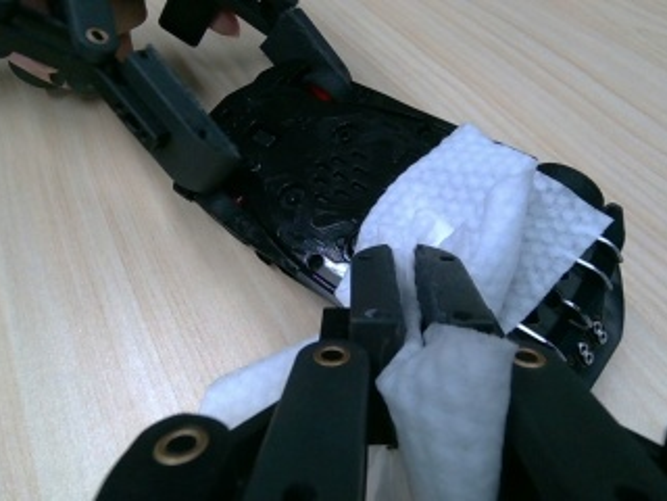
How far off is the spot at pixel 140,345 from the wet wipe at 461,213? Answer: ~0.111 meters
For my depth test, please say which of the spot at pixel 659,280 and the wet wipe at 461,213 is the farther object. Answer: the spot at pixel 659,280
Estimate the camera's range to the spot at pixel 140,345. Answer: ~0.150 meters
